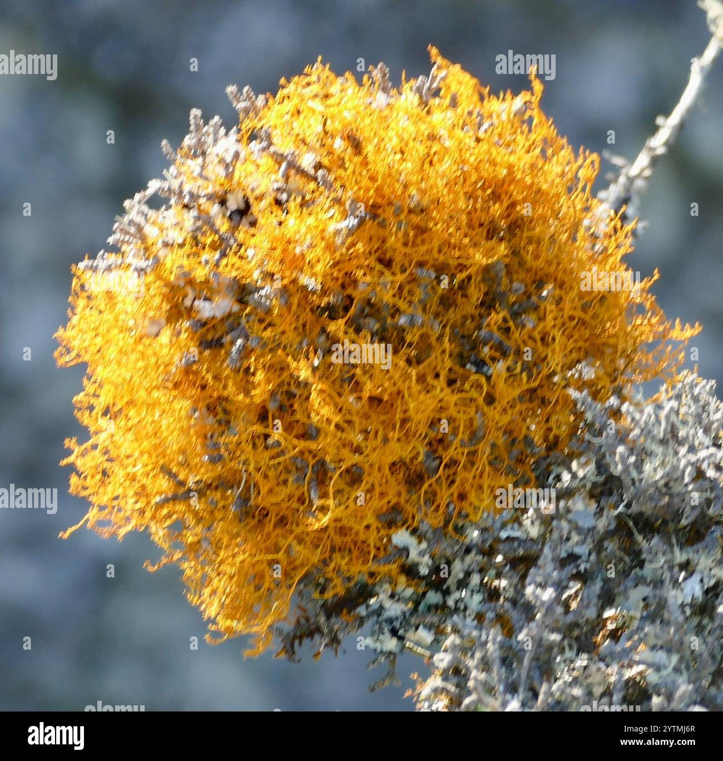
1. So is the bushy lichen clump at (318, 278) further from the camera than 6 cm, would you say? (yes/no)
yes
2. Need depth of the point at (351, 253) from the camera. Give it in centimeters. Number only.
12.0
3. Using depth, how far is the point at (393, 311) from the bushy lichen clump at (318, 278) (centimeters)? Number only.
0.7
